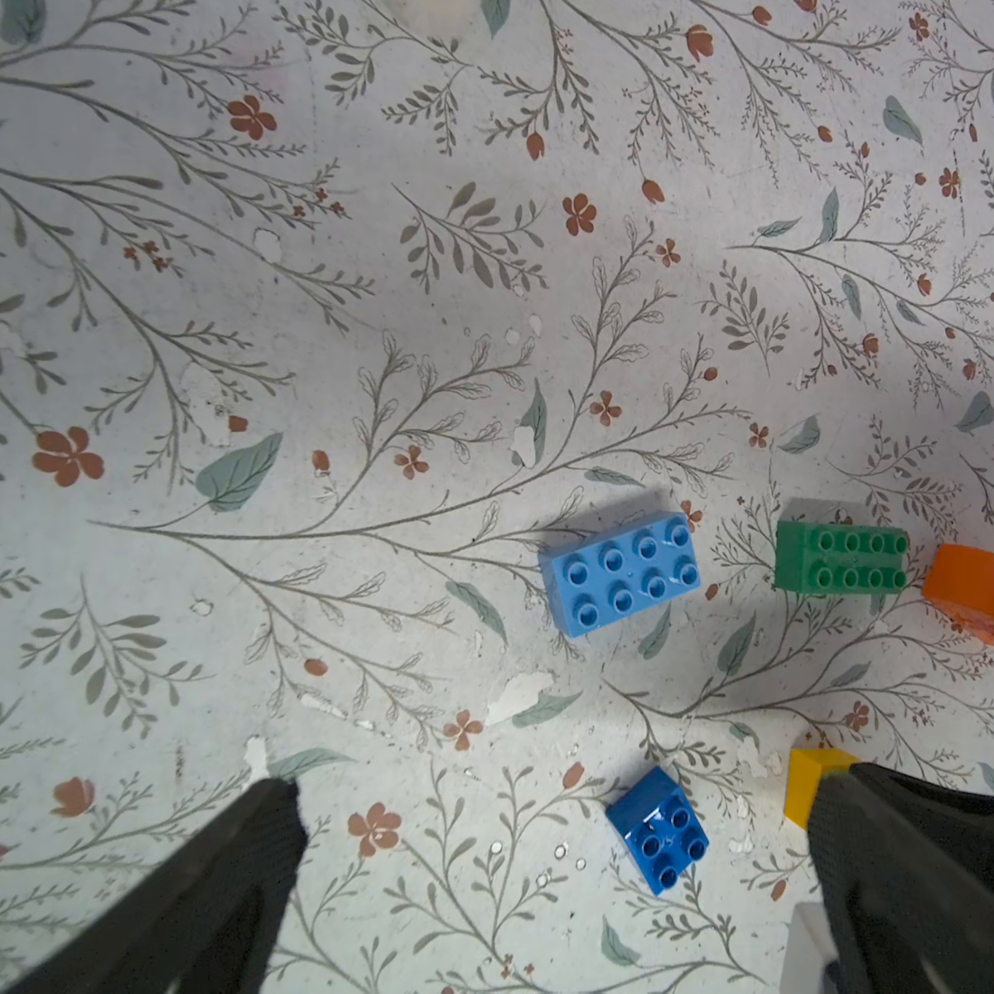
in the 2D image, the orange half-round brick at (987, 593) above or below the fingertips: above
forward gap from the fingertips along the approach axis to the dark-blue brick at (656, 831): 9 centimeters
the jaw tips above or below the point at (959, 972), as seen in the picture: above
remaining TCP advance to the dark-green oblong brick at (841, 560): 16 centimeters
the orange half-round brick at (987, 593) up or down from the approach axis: down
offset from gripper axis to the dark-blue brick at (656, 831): 4 centimeters to the right, 14 centimeters down
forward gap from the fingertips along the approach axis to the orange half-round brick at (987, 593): 18 centimeters
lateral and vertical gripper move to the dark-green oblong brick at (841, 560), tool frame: 13 centimeters to the right, 6 centimeters down
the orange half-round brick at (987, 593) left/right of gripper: right
